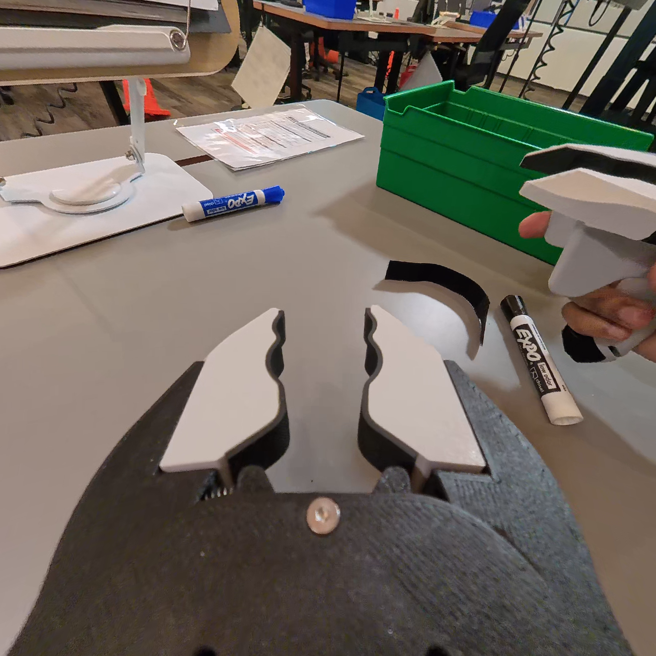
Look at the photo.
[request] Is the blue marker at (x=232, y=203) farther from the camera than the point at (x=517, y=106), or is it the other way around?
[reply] point at (x=517, y=106)
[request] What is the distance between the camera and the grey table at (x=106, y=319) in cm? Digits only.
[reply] 21.6
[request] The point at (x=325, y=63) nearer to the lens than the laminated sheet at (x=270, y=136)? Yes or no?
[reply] No
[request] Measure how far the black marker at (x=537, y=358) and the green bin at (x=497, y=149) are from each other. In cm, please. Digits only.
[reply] 22.3
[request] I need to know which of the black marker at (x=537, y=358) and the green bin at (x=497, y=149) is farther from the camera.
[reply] green bin
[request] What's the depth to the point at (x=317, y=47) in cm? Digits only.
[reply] 383.0
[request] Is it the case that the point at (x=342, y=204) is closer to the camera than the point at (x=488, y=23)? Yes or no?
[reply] Yes
